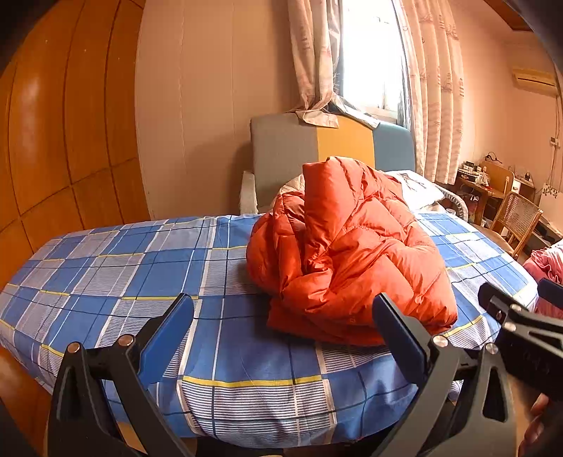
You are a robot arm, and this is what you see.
How much distance separates the camera from the spot at pixel (187, 74), in mm?
1103mm.
Camera distance of the spot at pixel (310, 306), in mm?
205mm.
Let me know the depth of the spot at pixel (172, 115). I need it in mm.
1236mm.
